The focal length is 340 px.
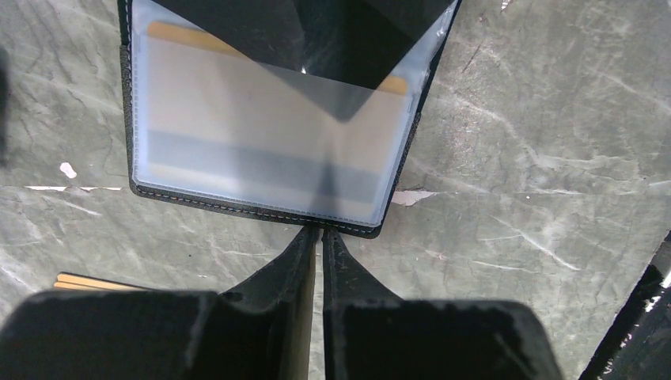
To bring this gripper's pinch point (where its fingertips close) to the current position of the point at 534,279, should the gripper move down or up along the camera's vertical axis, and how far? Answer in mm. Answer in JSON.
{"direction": "down", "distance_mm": 24}

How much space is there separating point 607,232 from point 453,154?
81 millimetres

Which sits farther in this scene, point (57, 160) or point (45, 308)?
point (57, 160)

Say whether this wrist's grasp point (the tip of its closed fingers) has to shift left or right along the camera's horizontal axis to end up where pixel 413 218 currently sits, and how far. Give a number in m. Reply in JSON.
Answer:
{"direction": "right", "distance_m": 0.040}

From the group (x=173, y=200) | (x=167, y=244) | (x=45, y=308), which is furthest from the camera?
(x=167, y=244)

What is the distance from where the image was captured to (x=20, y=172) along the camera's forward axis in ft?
0.466

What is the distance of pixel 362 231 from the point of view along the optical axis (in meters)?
0.142

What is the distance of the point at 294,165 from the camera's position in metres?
0.127

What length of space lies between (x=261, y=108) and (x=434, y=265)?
0.342ft

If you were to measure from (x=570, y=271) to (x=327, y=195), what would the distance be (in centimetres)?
12.2

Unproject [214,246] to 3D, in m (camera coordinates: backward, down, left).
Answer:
(-0.158, 0.025, 0.056)

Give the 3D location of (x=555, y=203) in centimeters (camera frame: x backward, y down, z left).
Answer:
(-14.0, 0.5, -9.2)

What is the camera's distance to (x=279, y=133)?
0.398 ft

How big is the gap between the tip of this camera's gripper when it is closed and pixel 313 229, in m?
0.014

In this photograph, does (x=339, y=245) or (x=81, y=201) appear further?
(x=81, y=201)

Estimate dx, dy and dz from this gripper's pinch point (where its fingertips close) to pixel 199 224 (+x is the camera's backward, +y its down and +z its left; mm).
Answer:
(-3, -3, 54)

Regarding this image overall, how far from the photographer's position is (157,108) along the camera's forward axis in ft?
0.386

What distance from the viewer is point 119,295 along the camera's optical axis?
34 millimetres

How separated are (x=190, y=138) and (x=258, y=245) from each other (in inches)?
2.31

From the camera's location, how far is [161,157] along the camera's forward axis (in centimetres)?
12.5

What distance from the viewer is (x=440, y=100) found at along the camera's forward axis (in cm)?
12.1

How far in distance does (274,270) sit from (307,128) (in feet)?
0.171

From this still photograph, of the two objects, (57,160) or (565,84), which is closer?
(565,84)

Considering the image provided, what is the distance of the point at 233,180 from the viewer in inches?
5.10

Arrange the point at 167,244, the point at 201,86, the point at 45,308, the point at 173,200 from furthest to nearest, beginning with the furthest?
the point at 167,244
the point at 173,200
the point at 201,86
the point at 45,308

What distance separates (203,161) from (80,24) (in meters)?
0.059

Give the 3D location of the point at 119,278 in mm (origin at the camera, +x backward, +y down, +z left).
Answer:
(-171, 44, 108)
